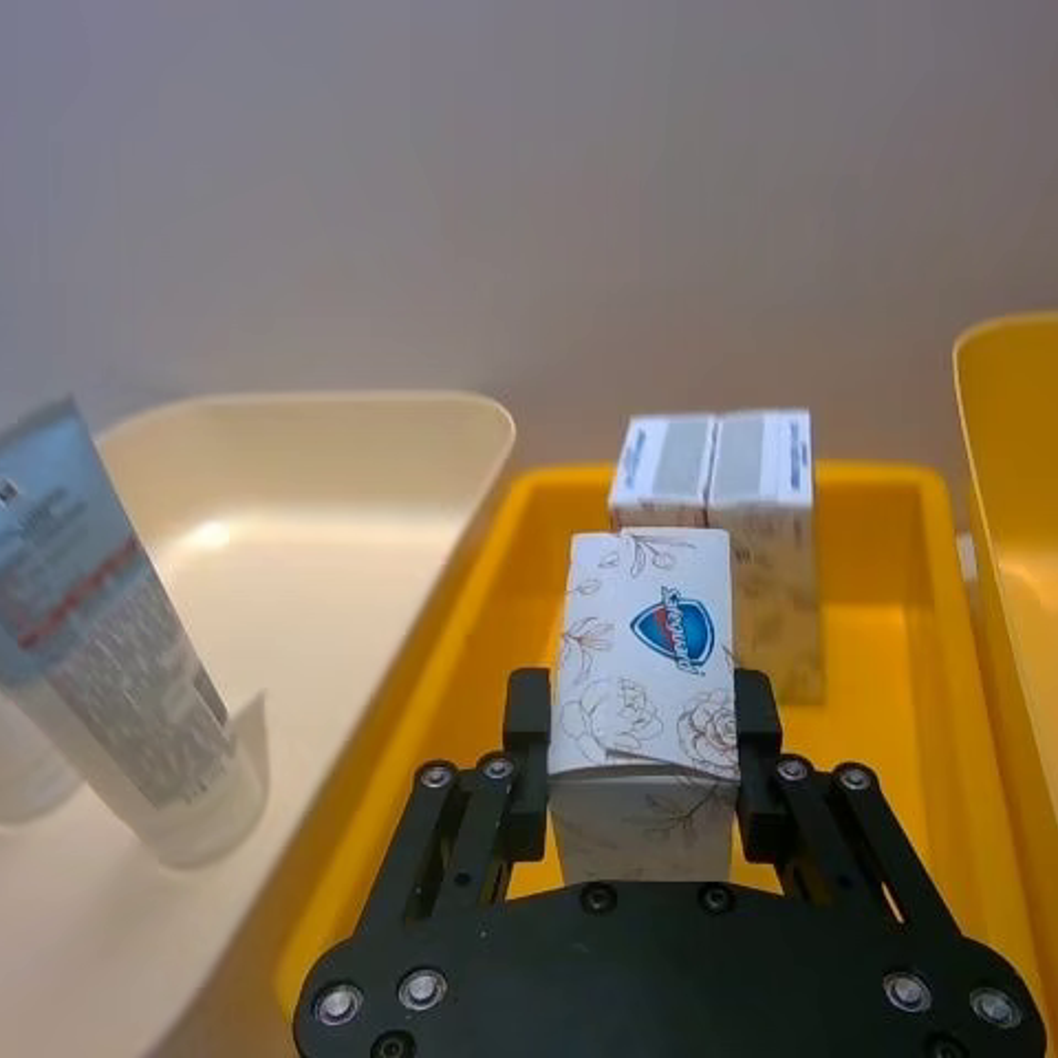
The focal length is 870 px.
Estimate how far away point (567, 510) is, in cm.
38.6
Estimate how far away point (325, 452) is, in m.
0.487
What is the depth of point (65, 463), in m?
0.270
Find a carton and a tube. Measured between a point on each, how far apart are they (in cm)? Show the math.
Carton: pixel (642, 754), depth ≈ 15.0 cm
Tube: pixel (20, 549), depth ≈ 25.4 cm
Gap across the image ≈ 18.0 cm
Depth gap = 25.4 - 15.0 = 10.4 cm
Total distance = √(gap across the image² + depth gap²) = √(18.0² + 10.4²) = 20.8 cm
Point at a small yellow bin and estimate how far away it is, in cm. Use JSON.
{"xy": [902, 710], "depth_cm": 33.5}
